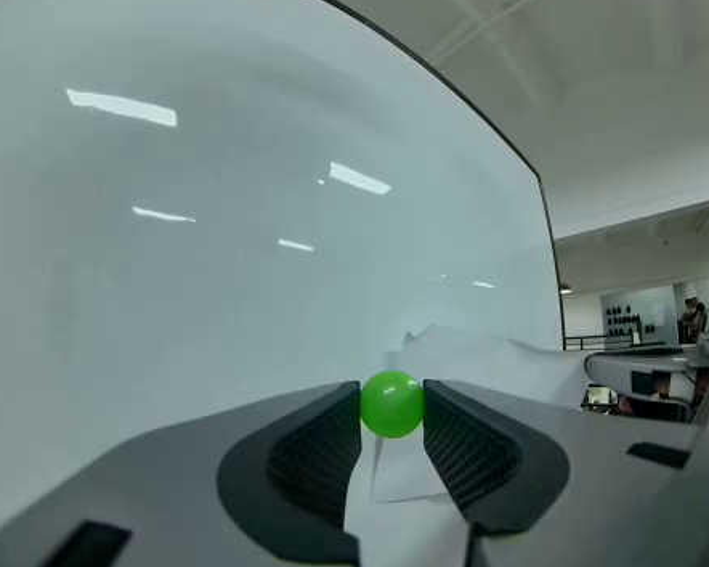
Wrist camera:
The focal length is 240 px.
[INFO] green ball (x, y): [392, 403]
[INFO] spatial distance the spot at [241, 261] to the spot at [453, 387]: 5.2 in
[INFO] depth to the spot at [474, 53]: 57.6 in
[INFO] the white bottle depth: white bottle not visible
